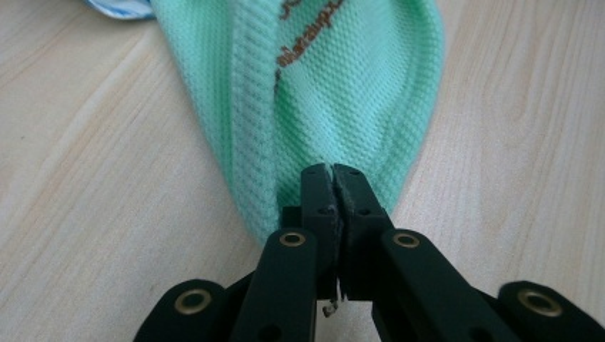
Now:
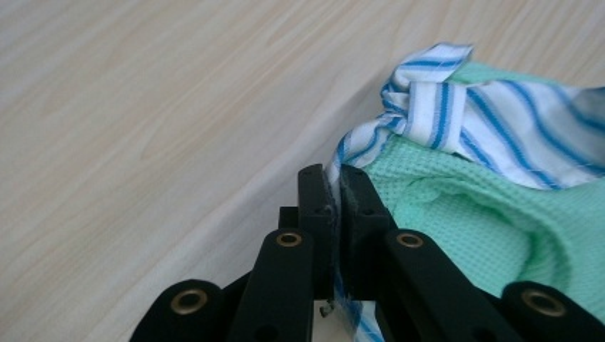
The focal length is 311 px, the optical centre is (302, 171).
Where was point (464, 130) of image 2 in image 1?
out of view
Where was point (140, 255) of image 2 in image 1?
out of view
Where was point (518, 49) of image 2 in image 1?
out of view
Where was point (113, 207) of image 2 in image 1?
out of view
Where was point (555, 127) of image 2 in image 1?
out of view
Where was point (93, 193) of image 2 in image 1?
out of view
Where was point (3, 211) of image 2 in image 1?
out of view
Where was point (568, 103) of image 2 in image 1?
out of view
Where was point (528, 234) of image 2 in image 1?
out of view
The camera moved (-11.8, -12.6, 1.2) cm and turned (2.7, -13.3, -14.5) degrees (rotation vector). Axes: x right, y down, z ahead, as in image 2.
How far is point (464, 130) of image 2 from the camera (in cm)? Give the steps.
In image 1: out of view, so can't triangulate
Estimated depth: about 12.8 cm
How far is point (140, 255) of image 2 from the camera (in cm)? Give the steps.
In image 1: out of view, so can't triangulate
Estimated depth: about 14.9 cm
